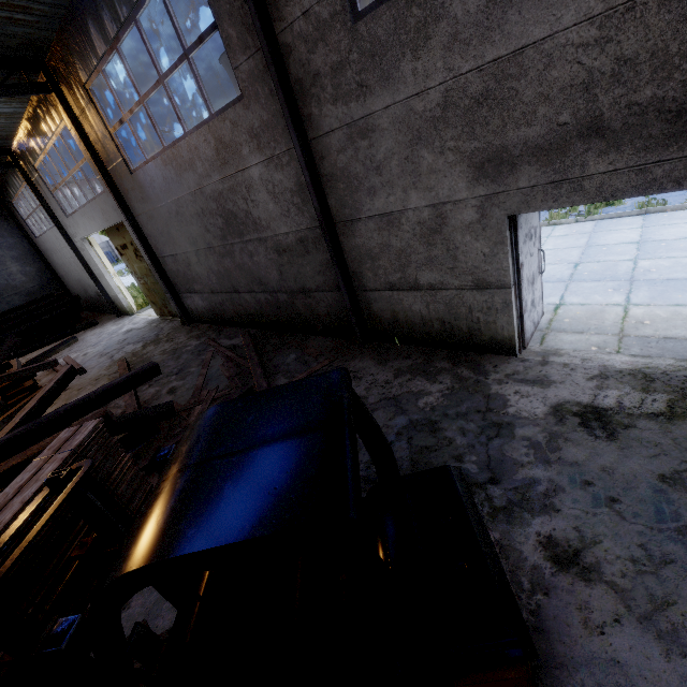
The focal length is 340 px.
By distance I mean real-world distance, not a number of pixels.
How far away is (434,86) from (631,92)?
1.99 metres

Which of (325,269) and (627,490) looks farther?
(325,269)

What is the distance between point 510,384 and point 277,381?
14.1ft

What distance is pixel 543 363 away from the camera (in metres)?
5.11

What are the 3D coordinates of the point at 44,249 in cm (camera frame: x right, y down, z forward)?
(-1760, -553, 2022)

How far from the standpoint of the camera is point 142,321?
1529cm

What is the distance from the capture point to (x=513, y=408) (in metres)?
4.54

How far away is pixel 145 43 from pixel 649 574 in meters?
10.6

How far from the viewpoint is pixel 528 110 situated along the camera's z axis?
3713 millimetres

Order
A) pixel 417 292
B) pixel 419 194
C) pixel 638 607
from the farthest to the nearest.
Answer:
pixel 417 292, pixel 419 194, pixel 638 607

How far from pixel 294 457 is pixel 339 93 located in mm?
5211

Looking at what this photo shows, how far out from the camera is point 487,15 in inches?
138

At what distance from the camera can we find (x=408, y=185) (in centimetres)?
496

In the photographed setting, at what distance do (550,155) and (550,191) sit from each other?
0.39 meters

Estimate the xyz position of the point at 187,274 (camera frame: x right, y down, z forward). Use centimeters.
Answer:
(-489, -217, 1077)

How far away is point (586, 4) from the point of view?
3.08 meters

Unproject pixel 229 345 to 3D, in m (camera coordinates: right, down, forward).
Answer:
(-3.20, 0.05, 9.61)

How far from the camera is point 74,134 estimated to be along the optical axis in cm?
1024

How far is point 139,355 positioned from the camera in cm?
1123

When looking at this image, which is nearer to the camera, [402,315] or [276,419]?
[276,419]

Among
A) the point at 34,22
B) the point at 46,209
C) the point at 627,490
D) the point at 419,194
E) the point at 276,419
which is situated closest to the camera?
the point at 276,419

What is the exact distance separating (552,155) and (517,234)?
1.04m

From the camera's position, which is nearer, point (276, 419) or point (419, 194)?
point (276, 419)
